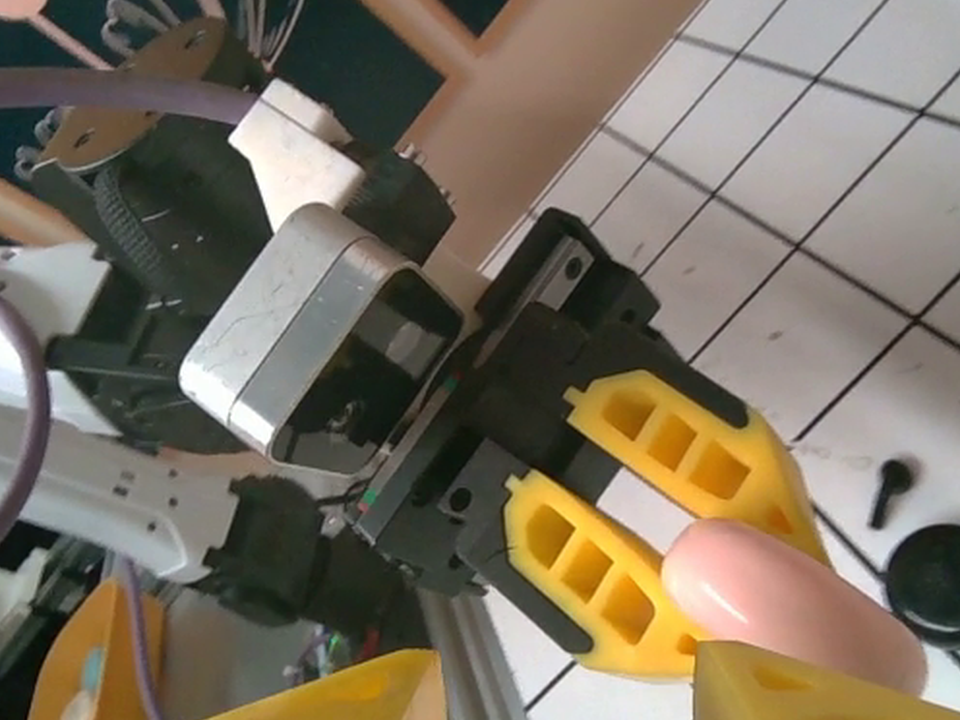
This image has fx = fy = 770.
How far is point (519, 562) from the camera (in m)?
0.166
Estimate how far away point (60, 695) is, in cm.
86.1
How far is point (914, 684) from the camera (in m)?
0.127
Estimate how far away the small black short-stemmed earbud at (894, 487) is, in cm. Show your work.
Real size ≈ 3.0 cm
Endpoints: (886, 526), (900, 459)
Size in pixels = √((900 − 886)² + (526 − 459)²) = 68 px
Distance = focal length × real size ÷ size in pixels = 770 × 3.0 ÷ 68 = 34.0 cm
